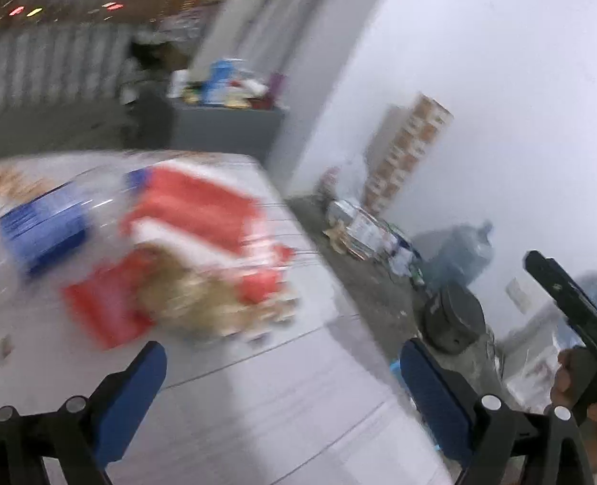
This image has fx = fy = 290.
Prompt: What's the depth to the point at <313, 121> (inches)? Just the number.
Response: 50.1

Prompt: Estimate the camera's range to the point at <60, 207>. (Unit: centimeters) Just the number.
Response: 18.1

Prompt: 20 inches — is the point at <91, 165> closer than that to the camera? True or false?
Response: True

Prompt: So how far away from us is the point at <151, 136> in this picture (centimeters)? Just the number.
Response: 96.0

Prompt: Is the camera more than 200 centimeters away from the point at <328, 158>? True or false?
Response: False

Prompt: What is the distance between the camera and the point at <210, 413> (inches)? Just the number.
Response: 7.2

